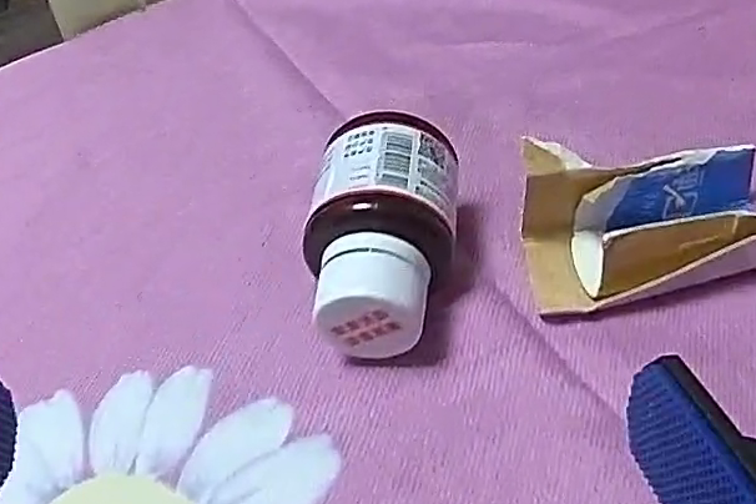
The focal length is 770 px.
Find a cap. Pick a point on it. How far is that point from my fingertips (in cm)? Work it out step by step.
Where the fingertips would meet: pixel (321, 355), depth ≈ 13.1 cm
Cap: pixel (373, 281), depth ≈ 20.0 cm
Forward = object depth − fingertip depth = 20.0 − 13.1 = 6.9 cm
Right of the fingertips ≈ 1.4 cm
Down from the fingertips ≈ -0.2 cm
Distance = √(forward² + right² + down²) = √(6.9² + 1.4² + (-0.2)²) = 7.0 cm
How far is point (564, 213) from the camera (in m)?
0.23
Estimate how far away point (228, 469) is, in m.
0.20
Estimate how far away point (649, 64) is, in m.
0.31
